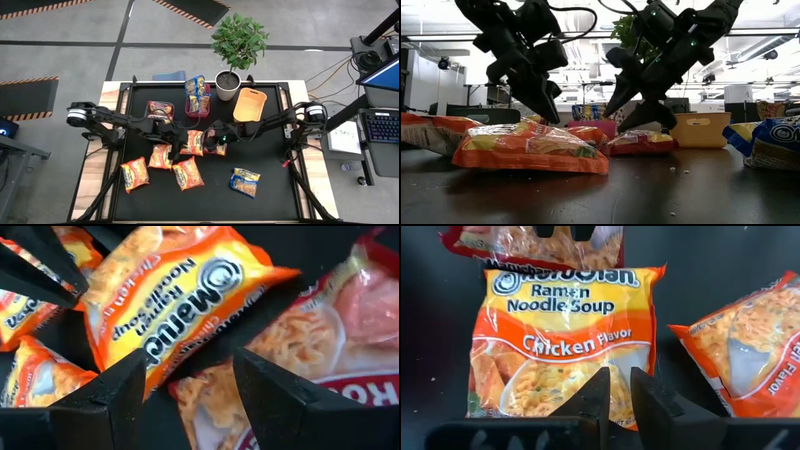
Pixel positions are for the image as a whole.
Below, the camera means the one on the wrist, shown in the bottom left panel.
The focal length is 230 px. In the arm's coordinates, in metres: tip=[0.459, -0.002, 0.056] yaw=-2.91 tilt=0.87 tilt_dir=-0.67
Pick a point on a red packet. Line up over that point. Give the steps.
Red packet: pixel (317, 336)
Going straight down, the gripper lands at: (220, 366)
Offset right in the image ≈ 0.049 m
Offset up in the image ≈ 0.008 m
Image right, in the arm's axes = (cos(yaw), sin(yaw)) = (cos(-2.91), sin(-2.91)) = (-0.973, -0.230)
Image up, in the arm's axes = (-sin(yaw), cos(yaw)) = (0.230, -0.973)
Move = offset right × image right + offset up × image up = 0.049 × (-0.973, -0.230) + 0.008 × (0.230, -0.973) = (-0.046, -0.019) m
New position = tip + move = (0.459, -0.002) + (-0.046, -0.019) = (0.413, -0.021) m
Distance to move = √((-0.046)² + (-0.019)²) = 0.050 m
Lined up before the move (within 0.02 m)? 0.050 ≥ 0.02, so no
